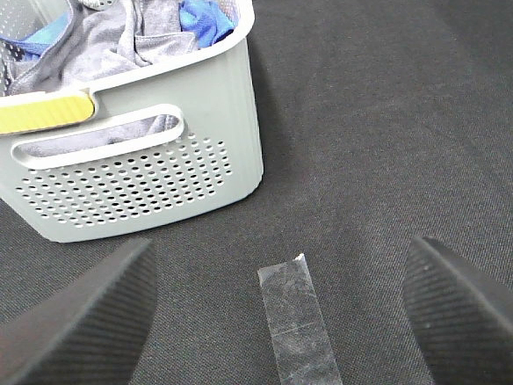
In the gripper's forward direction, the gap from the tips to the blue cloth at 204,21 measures 418 mm.
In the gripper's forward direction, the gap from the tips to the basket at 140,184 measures 230 mm.
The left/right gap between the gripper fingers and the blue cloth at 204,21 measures 80 mm to the left.
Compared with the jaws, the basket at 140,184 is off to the left.
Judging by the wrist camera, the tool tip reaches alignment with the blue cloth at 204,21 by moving up.
